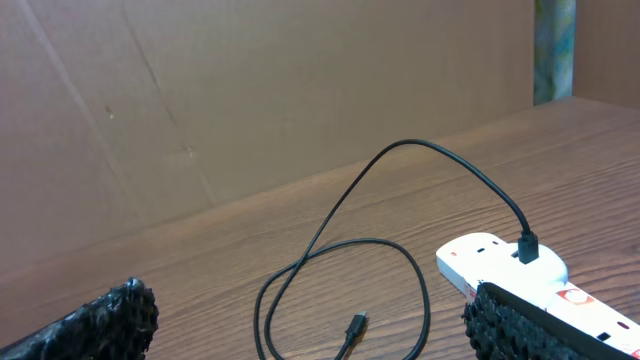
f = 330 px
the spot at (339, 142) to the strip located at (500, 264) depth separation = 37.0 cm
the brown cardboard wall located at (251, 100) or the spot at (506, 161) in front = the spot at (506, 161)
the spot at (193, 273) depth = 45.7 cm
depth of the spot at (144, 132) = 58.4 cm
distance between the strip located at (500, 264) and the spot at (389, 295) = 11.2 cm
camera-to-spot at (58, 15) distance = 50.8 cm
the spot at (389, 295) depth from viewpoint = 32.4 cm
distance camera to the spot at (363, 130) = 62.0 cm
